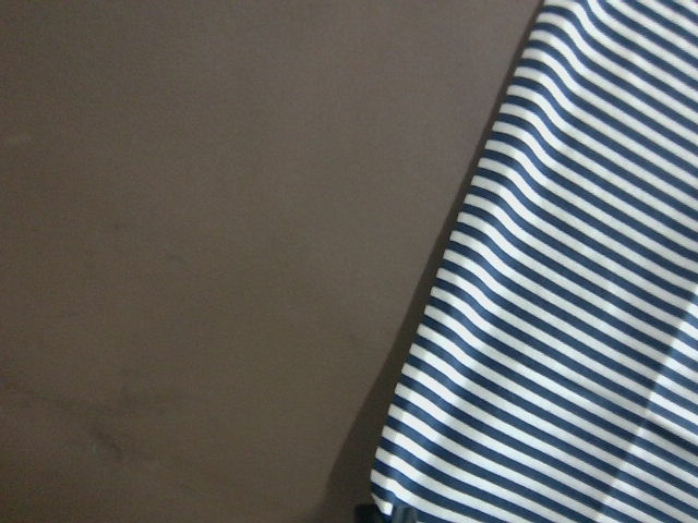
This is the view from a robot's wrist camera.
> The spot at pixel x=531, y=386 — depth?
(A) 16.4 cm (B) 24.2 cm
A
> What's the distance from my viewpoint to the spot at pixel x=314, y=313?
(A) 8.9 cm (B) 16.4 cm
B
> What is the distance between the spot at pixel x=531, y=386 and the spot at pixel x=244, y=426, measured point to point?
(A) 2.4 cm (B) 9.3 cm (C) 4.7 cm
B
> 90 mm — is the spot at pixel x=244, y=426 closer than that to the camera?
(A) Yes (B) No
B
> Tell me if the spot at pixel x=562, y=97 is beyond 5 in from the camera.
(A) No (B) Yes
B
